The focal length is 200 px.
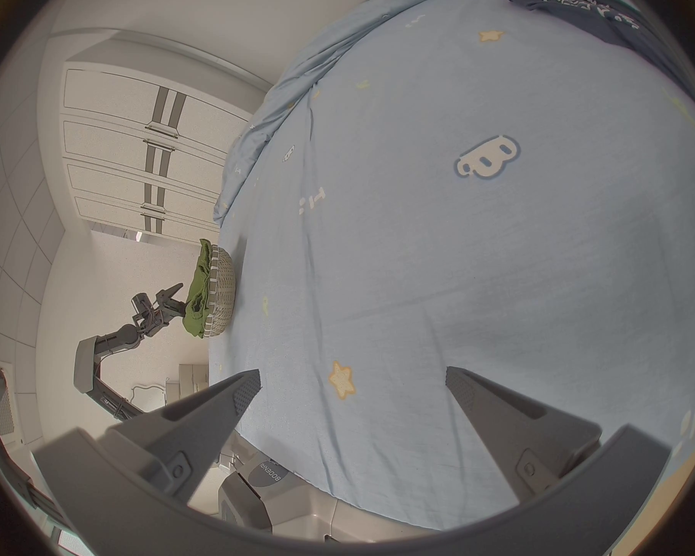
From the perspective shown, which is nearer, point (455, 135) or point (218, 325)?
point (455, 135)

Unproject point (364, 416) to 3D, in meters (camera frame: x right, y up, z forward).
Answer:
(0.015, -0.125, 0.159)

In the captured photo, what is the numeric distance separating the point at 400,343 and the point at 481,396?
0.089 m

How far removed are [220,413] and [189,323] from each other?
1.772 feet

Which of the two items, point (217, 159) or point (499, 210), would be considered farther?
point (217, 159)

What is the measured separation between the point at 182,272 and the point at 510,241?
3044mm

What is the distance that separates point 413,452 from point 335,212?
25.8cm

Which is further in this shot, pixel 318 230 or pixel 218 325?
pixel 218 325

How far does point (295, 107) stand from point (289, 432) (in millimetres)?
826

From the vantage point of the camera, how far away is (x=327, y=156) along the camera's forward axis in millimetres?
286

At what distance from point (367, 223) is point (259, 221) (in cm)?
35.5

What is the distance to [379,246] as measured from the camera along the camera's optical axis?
0.598ft

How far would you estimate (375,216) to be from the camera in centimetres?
19.3

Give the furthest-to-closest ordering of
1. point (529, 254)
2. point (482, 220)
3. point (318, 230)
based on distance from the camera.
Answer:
point (318, 230) → point (482, 220) → point (529, 254)

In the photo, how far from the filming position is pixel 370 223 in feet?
0.643

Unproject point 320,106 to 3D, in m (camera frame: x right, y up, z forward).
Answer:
(-0.061, 0.387, 0.361)

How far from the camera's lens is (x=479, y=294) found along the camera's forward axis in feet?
0.377

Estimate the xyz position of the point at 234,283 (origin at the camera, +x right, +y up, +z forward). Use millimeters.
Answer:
(-303, -15, 490)

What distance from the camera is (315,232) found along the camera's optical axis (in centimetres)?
26.3

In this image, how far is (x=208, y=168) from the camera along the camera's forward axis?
113.6cm

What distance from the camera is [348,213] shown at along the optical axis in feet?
0.729

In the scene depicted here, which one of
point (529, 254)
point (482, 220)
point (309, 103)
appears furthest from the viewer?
point (309, 103)

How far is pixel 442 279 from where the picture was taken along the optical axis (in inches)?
5.35
